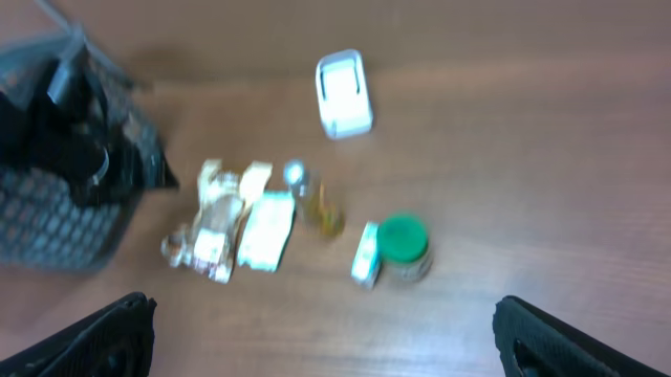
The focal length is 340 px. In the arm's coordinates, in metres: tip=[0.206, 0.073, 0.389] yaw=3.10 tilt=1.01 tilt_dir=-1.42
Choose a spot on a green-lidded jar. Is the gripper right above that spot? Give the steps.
Green-lidded jar: pixel (402, 230)
Spot straight below the gripper: (424, 376)
Error right in the image ~ -0.003 m
Error up in the image ~ 0.163 m
Image right, in the arm's axes = (cos(yaw), sin(yaw)) = (cos(3.10), sin(3.10)) = (-0.999, 0.042)
Image up, in the arm's axes = (-sin(yaw), cos(yaw)) = (-0.042, -0.999)
Move = error right * image right + error up * image up = -0.003 * (-0.999, 0.042) + 0.163 * (-0.042, -0.999) = (-0.004, -0.163) m
Goal = tip + move = (0.206, 0.073) + (-0.004, -0.163) = (0.202, -0.090) m
Distance to move = sqrt((-0.004)**2 + (-0.163)**2) = 0.163 m
Lined up (within 0.02 m)? 0.163 >= 0.02, so no
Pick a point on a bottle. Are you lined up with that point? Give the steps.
Bottle: pixel (320, 214)
Spot straight below the gripper: (424, 376)
Error right in the image ~ -0.118 m
Error up in the image ~ 0.205 m
Image right, in the arm's axes = (cos(yaw), sin(yaw)) = (cos(3.10), sin(3.10)) = (-0.999, 0.042)
Image up, in the arm's axes = (-sin(yaw), cos(yaw)) = (-0.042, -0.999)
Move = error right * image right + error up * image up = -0.118 * (-0.999, 0.042) + 0.205 * (-0.042, -0.999) = (0.109, -0.210) m
Goal = tip + move = (0.206, 0.073) + (0.109, -0.210) = (0.315, -0.137) m
Distance to move = sqrt(0.109**2 + (-0.210)**2) = 0.237 m
Lined up (within 0.02 m)? 0.237 >= 0.02, so no
